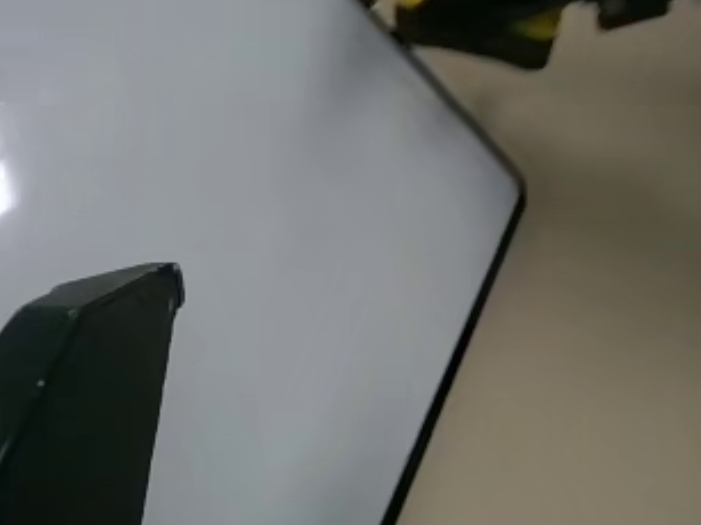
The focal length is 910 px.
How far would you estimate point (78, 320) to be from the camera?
0.077 m

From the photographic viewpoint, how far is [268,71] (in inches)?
10.85

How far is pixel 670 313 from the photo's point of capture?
0.973ft

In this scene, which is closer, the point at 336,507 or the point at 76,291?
the point at 76,291

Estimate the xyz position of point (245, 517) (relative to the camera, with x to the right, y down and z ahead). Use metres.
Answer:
(-0.023, 0.057, 0.207)

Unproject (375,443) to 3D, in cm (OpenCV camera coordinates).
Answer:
(0.7, 4.7, 23.8)

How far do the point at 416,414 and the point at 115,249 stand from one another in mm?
93

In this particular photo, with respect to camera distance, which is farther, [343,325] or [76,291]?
[343,325]

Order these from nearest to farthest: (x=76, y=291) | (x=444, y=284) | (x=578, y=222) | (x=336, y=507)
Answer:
1. (x=76, y=291)
2. (x=336, y=507)
3. (x=444, y=284)
4. (x=578, y=222)

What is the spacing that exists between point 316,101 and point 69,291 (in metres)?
0.202

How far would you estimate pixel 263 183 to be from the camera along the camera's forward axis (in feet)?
0.838

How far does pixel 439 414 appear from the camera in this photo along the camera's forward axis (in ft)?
0.845

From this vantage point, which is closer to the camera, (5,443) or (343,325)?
(5,443)

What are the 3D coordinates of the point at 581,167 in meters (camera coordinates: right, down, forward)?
(0.092, -0.038, 0.354)

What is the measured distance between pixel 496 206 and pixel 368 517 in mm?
131

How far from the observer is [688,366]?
0.916 feet

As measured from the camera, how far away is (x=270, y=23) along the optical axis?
0.937 feet

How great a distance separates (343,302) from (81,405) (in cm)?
18.0

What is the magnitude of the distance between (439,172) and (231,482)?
0.452 feet

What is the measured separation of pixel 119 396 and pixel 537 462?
187 mm

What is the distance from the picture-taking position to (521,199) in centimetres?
33.4

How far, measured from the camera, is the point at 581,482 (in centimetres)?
24.7

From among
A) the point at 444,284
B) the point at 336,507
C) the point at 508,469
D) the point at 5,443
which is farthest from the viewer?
the point at 444,284
